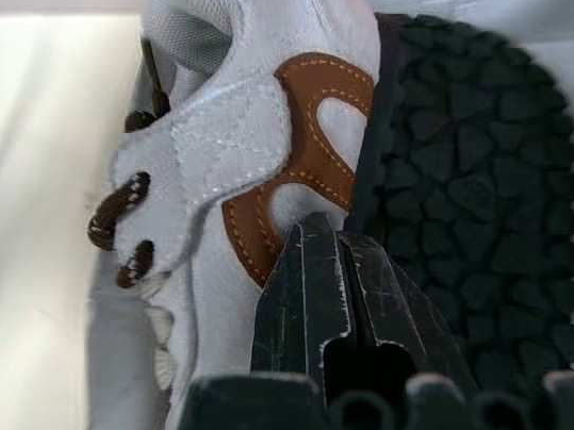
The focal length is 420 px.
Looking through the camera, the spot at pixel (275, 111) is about ten centimetres away.
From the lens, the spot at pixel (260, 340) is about seven centimetres away.
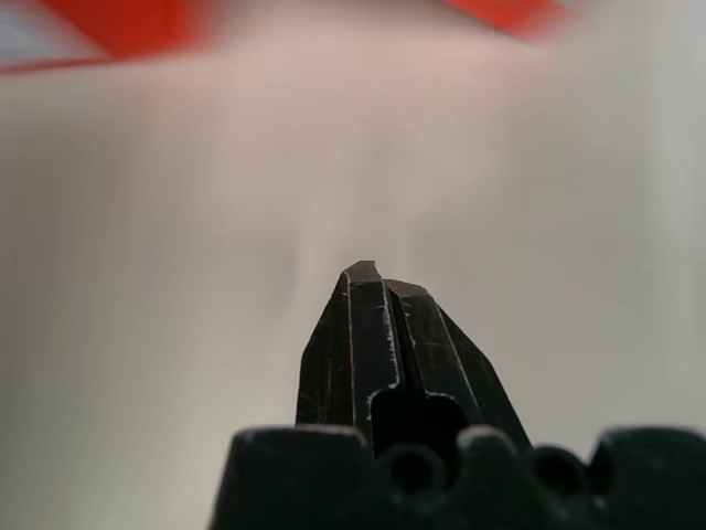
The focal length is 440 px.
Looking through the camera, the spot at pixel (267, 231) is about thirteen centimetres away.
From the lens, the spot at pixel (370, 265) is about nine centimetres away.
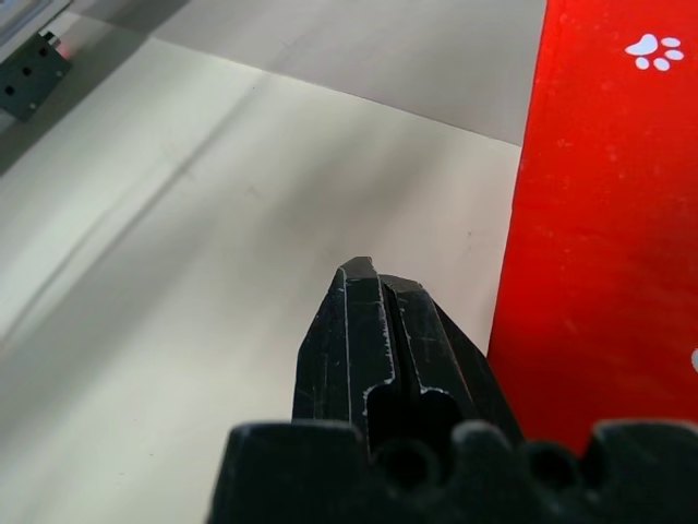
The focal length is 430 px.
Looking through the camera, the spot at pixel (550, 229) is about eleven centimetres away.
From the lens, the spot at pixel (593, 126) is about twelve centimetres away.
